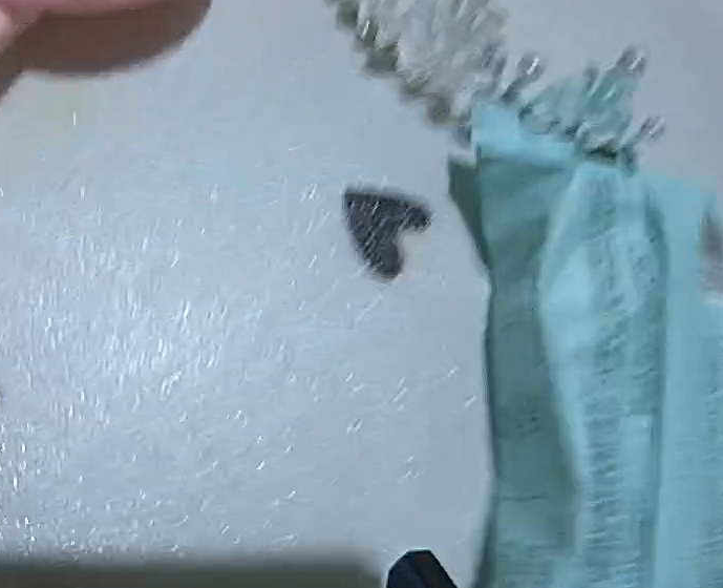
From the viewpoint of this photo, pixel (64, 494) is 0.152m away.
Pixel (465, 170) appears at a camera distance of 0.224m.
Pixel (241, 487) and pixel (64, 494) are 0.049m apart.
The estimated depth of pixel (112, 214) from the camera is 0.181m.
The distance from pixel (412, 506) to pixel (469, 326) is 0.060m.
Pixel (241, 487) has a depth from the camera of 0.168m.
